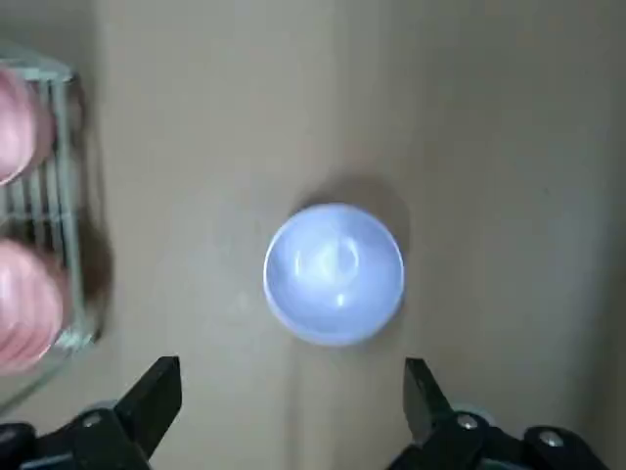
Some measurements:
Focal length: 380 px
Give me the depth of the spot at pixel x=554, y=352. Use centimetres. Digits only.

43.5

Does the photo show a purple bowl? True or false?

true

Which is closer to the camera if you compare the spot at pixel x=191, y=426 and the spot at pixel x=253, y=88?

spot at pixel x=253, y=88

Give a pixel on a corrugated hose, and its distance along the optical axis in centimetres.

not in view

